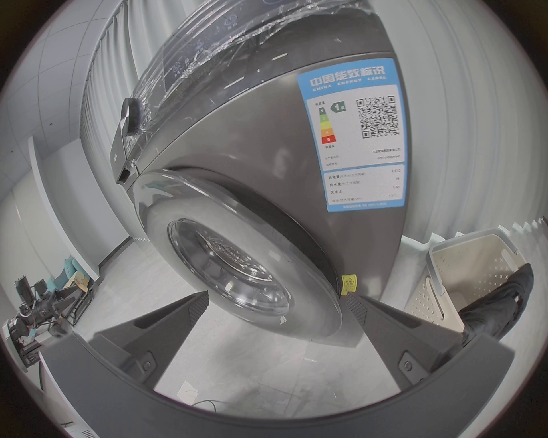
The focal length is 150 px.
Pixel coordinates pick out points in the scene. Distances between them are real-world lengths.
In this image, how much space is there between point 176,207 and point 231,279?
33.6 centimetres

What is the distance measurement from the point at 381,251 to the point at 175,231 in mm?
356

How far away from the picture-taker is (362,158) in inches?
3.58

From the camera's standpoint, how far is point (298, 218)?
0.142 m

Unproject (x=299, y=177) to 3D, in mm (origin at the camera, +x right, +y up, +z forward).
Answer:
(20, 34, 118)

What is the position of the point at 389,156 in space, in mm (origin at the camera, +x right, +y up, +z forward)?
(80, 43, 82)

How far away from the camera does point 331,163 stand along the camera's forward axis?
0.102 m

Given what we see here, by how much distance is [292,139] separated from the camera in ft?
0.333

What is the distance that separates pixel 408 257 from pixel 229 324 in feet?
3.232

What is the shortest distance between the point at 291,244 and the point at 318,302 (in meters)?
0.093

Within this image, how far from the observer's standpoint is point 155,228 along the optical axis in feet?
0.866

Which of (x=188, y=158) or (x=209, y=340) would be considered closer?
(x=188, y=158)

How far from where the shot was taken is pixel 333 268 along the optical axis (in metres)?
0.165

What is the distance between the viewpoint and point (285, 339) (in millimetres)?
508

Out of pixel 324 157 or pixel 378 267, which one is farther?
pixel 378 267

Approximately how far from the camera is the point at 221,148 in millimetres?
126

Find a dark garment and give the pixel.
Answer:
[499,308]

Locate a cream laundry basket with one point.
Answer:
(473, 268)

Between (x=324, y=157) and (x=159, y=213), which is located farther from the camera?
(x=159, y=213)

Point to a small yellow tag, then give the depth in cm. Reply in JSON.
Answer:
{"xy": [348, 283], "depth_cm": 17.2}
